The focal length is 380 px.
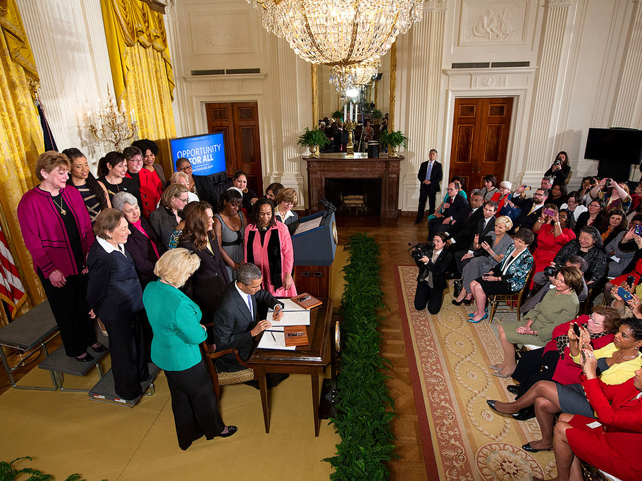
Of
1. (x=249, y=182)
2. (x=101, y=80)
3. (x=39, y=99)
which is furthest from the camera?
(x=249, y=182)

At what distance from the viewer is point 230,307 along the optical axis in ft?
9.54

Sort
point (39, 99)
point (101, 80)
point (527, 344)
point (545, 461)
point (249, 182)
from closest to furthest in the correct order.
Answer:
1. point (545, 461)
2. point (527, 344)
3. point (39, 99)
4. point (101, 80)
5. point (249, 182)

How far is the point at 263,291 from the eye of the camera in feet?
10.6

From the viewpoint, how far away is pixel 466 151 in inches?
357

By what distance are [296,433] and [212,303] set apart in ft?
4.71

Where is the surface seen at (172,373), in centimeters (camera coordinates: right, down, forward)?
(-107, 96, 273)

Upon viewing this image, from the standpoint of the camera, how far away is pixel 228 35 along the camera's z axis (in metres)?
8.80

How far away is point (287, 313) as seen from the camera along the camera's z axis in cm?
320

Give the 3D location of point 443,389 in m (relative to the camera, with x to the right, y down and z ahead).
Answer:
(1.21, 1.46, 3.72)

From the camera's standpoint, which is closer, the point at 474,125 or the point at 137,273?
the point at 137,273

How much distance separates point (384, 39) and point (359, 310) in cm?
319

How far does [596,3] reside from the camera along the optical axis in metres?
7.68

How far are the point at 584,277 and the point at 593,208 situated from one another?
1747 mm

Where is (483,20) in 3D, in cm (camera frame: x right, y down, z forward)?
(346, -468, 801)

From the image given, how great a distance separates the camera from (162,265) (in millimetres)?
2448

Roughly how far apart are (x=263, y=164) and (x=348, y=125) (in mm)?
2391

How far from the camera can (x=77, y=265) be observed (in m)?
3.89

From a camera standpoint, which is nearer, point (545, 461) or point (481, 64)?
point (545, 461)

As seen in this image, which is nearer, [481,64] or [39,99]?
[39,99]

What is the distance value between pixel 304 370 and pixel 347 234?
537 cm

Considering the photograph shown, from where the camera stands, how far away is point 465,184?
935 cm

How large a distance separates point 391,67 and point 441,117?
5.28 feet
